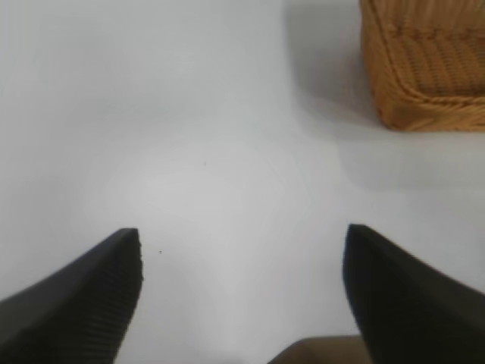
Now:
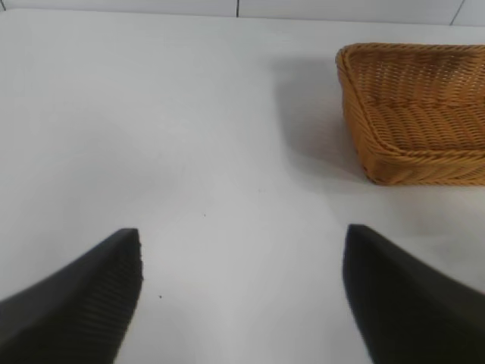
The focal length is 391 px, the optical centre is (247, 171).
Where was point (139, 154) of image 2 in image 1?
[132, 91]
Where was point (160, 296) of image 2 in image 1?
[160, 252]
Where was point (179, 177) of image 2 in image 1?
[177, 118]
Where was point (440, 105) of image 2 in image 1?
[469, 37]
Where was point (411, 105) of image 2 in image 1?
[437, 36]
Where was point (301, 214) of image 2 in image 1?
[308, 163]
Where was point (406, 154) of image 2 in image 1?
[430, 101]
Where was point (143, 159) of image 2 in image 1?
[137, 97]
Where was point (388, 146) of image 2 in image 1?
[411, 91]
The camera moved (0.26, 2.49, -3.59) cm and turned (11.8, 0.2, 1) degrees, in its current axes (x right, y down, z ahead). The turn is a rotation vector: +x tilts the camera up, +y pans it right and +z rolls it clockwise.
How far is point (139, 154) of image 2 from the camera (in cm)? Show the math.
Match in image 1: (132, 91)
Lens distortion: small
Without the rotation = (132, 91) rotated by (-11.8, -0.2, -1) degrees = (132, 175)
Parallax in y = 175 - 154 = 21 px
Pixels from centre = 175 - 171 = 4 px
Depth = (focal length · move down - pixels from centre · move ahead) / parallax = (391 · 2.49 - 4 · (-3.59)) / 21 = (973.59 - (-14.36)) / 21 = 987.95 / 21 = 47.0 cm
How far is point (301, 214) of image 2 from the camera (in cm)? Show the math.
Match in image 1: (308, 163)
Lens distortion: small
Without the rotation = (308, 163) rotated by (-11.8, -0.2, -1) degrees = (308, 243)
Parallax in y = 243 - 214 = 29 px
Pixels from centre = 243 - 171 = 72 px
Depth = (focal length · move down - pixels from centre · move ahead) / parallax = (391 · 2.49 - 72 · (-3.59)) / 29 = (973.59 - (-258.48)) / 29 = 1232.07 / 29 = 42.5 cm
